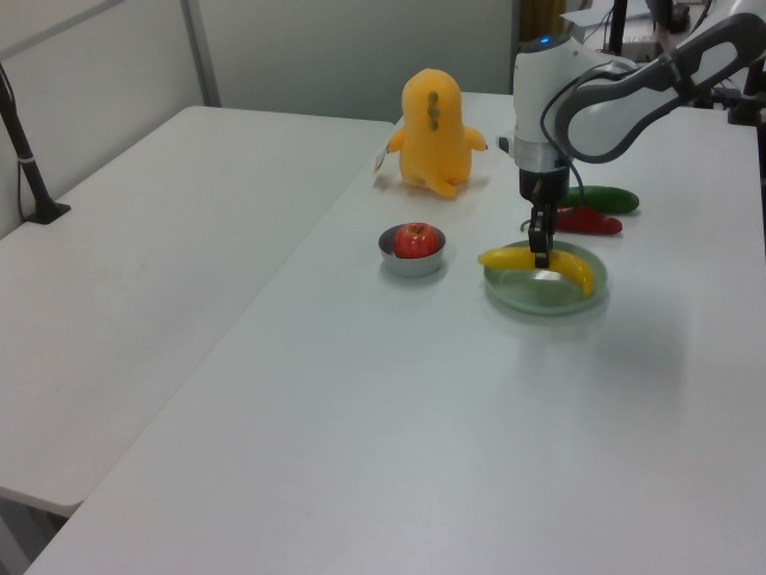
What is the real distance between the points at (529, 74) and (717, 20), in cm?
24.2
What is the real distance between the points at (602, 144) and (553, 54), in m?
0.15
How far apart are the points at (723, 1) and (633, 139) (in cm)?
18.0
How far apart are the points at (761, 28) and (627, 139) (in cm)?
18.5
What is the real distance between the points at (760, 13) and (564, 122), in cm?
24.3
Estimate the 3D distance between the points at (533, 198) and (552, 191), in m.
0.03
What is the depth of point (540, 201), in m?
1.10
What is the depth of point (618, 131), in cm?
90.5
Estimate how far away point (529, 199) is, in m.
1.11
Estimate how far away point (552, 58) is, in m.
0.97
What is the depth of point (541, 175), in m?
1.11
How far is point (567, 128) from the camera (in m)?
0.93
